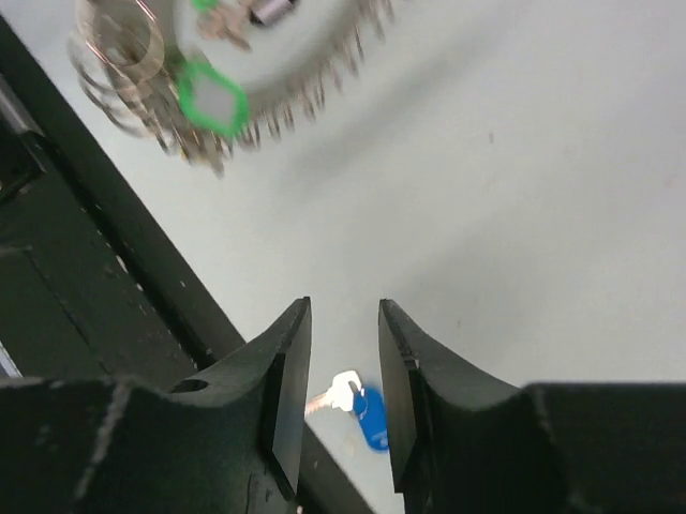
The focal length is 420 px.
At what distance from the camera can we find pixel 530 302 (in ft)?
1.005

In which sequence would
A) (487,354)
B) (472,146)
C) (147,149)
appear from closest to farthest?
(487,354), (472,146), (147,149)

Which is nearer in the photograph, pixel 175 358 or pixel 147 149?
pixel 175 358

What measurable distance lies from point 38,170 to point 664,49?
0.514 metres

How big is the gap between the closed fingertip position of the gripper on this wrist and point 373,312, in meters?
0.169

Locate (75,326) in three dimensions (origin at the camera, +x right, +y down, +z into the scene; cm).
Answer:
(-21.9, 5.3, 33.4)

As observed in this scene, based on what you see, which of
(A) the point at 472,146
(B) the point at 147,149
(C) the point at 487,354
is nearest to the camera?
(C) the point at 487,354

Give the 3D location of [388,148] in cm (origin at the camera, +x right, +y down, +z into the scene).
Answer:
(3.2, -8.8, 33.0)

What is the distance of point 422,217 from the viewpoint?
12.63 inches

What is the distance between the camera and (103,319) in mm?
333

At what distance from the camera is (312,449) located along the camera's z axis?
315mm

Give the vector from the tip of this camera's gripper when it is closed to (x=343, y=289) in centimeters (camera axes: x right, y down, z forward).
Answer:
(-0.2, 0.6, 17.1)

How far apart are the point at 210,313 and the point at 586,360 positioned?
0.284 m

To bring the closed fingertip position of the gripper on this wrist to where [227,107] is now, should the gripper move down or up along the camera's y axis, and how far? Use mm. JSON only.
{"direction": "up", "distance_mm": 81}

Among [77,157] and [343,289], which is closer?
[343,289]

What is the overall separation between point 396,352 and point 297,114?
0.286 meters

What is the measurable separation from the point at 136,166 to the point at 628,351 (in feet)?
1.337

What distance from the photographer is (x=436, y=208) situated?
321mm

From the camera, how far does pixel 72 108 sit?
1.191ft

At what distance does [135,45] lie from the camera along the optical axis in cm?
14.3

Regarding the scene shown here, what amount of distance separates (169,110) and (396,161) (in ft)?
0.646

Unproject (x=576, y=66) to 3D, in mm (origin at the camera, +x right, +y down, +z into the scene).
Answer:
(179, -151, 325)

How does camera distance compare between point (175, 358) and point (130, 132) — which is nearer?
point (175, 358)

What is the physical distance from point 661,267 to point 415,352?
29.7 centimetres

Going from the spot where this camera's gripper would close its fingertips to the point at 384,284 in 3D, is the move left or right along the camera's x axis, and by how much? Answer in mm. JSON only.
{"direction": "right", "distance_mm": 29}

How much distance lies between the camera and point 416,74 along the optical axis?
336 millimetres

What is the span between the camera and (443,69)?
0.334 meters
